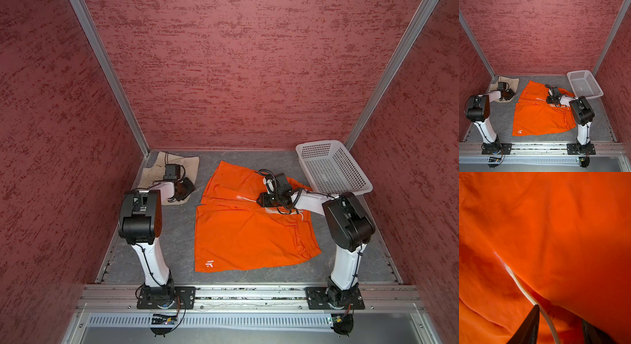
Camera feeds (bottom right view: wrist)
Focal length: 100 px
The distance from the gripper fingertips to the white drawstring near 520,285 is what, in centimetres? Just the number. Answer: 5.5
